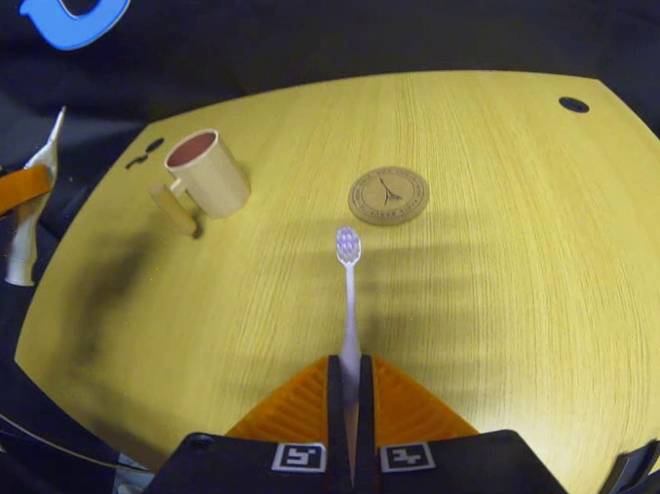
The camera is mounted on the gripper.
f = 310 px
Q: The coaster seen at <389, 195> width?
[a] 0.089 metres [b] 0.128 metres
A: a
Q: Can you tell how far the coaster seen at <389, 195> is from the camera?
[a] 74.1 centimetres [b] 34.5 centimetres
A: b
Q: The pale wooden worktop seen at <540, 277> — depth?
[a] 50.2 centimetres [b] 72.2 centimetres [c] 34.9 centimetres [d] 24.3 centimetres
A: d
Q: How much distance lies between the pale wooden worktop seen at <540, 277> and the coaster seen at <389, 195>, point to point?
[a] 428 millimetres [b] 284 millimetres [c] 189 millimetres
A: c
